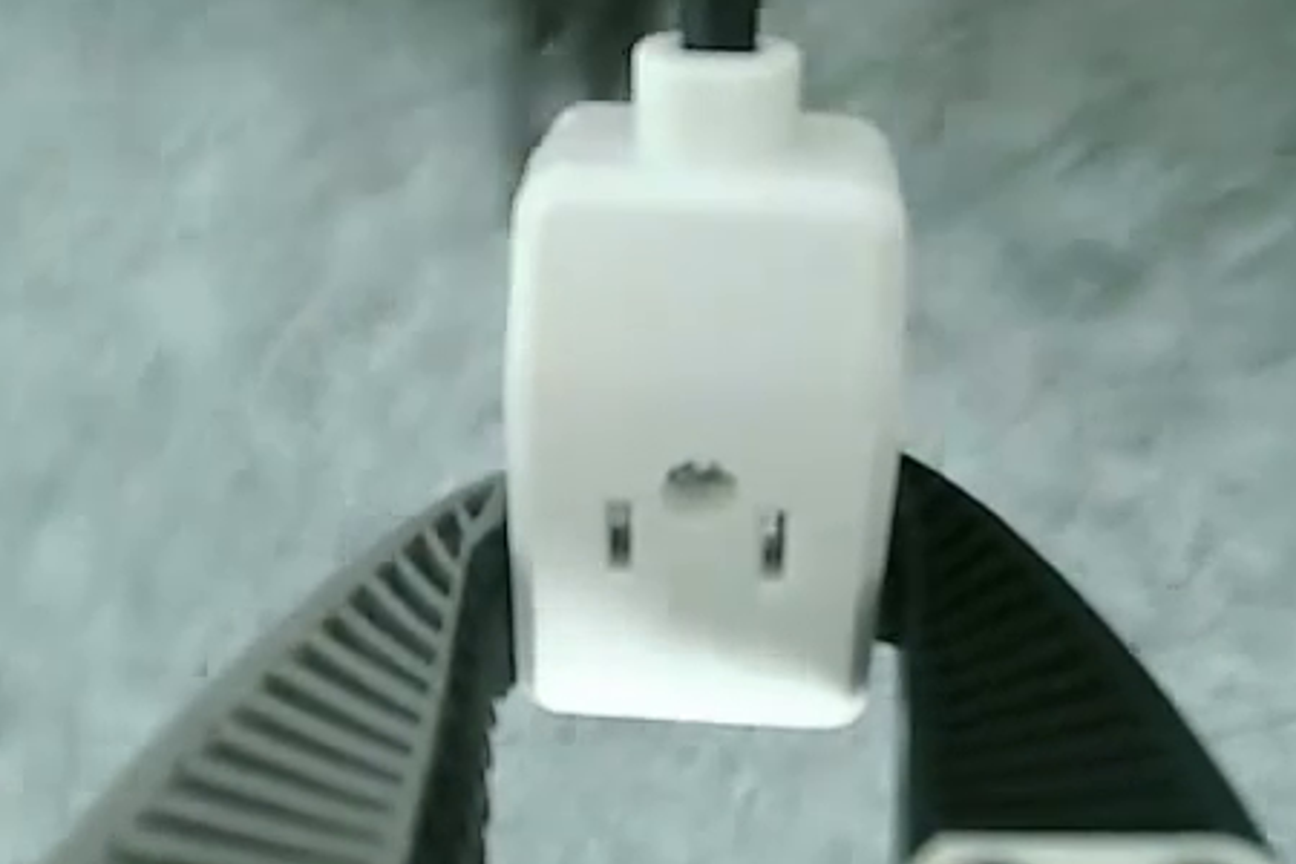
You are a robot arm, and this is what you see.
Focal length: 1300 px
**Please work out how wide the white socket block is. I need it in inches.**
1.3

**Roughly how long would you say the white socket block is? I need it in inches.**
2.3

**Camera-to-white socket block range? I need it in inches.**
4.0

